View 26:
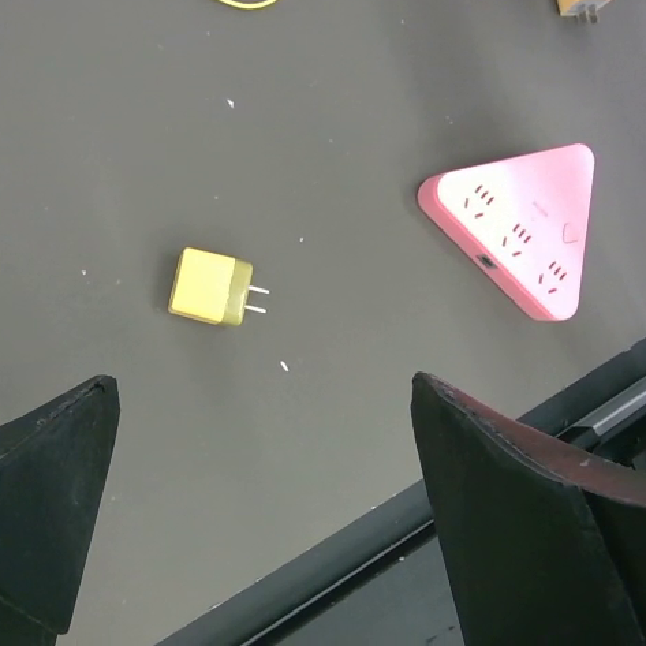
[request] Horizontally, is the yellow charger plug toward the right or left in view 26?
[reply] Left
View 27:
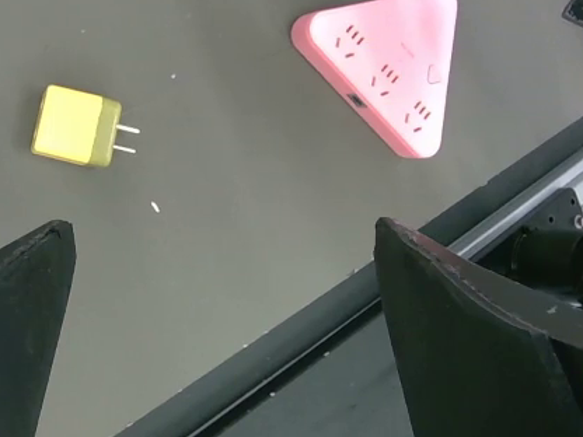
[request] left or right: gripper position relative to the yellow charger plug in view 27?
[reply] Right
